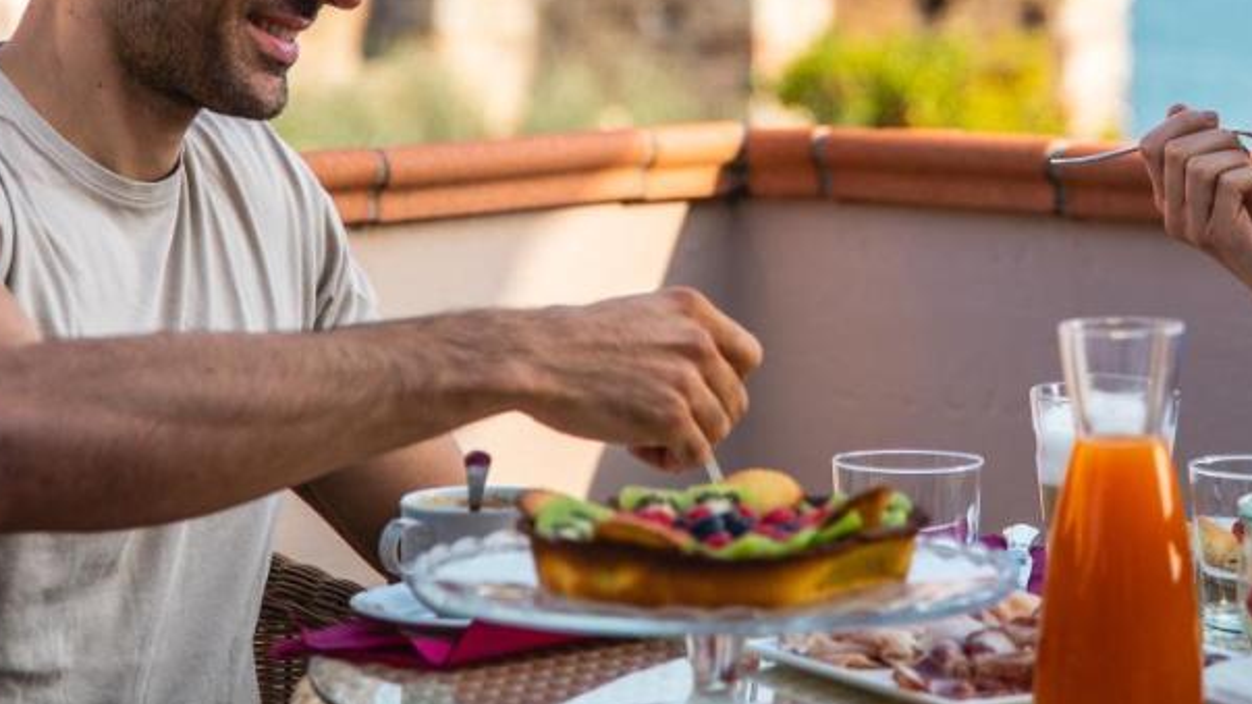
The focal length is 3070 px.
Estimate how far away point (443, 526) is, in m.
2.402
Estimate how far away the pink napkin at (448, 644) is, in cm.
227.1
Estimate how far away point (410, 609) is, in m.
2.326
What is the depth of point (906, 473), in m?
2.396
